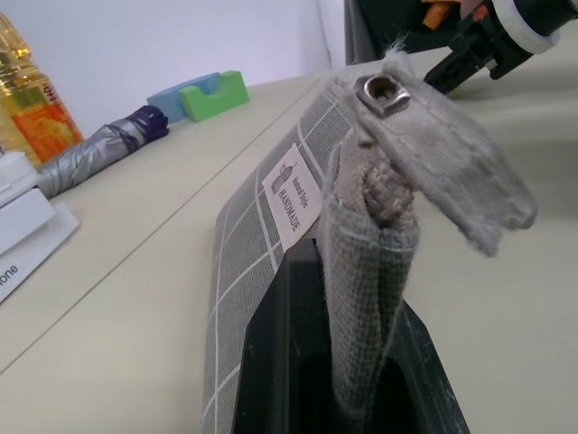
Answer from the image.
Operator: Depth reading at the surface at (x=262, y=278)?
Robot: about 13.7 centimetres
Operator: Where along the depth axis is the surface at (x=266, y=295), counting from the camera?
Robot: about 7.1 centimetres
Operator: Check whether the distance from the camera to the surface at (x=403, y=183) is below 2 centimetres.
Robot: nope
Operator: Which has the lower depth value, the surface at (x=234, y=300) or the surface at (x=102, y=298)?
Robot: the surface at (x=234, y=300)
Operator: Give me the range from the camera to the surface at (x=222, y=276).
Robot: about 17.5 centimetres
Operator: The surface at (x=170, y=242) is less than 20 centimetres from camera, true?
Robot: nope
